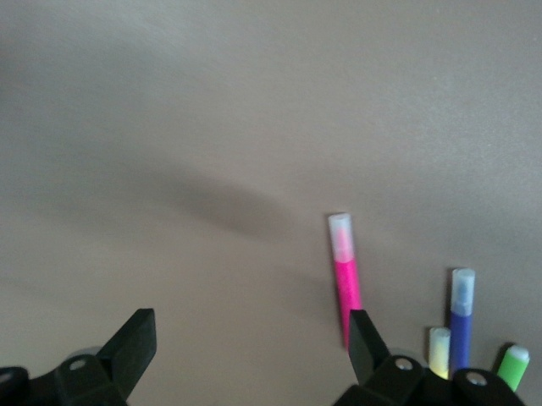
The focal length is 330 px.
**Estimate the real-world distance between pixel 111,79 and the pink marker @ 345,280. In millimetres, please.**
231mm

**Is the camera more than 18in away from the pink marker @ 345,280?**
No

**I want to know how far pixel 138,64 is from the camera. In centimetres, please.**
23.0cm

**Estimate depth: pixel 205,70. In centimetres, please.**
22.8cm

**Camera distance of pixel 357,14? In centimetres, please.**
21.1cm

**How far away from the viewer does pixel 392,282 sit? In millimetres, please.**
266mm

